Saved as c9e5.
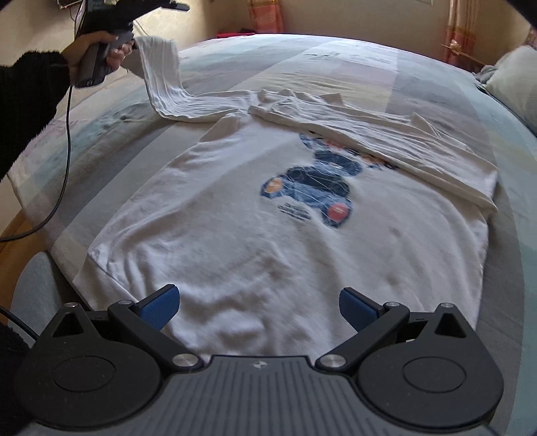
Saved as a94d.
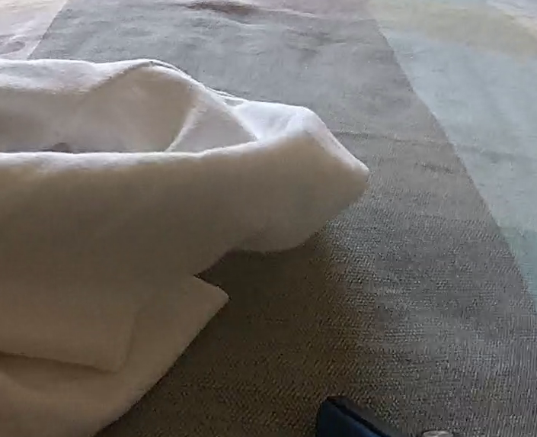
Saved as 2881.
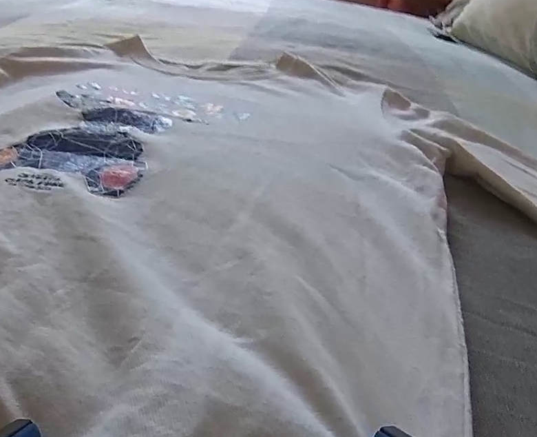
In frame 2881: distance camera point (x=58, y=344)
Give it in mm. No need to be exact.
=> 161 mm
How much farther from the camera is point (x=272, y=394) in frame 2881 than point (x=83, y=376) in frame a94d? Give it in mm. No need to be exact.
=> 25 mm
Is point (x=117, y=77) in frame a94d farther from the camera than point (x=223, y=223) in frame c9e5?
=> no
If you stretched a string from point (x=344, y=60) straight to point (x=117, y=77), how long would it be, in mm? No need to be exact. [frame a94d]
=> 221 mm
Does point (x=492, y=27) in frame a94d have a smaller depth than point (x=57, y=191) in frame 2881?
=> no
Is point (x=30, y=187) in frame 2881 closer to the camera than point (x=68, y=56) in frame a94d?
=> yes
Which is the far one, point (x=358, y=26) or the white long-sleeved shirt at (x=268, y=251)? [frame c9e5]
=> point (x=358, y=26)
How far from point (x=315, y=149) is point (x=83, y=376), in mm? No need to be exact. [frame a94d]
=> 85 mm
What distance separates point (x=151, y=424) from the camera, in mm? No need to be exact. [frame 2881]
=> 140 mm
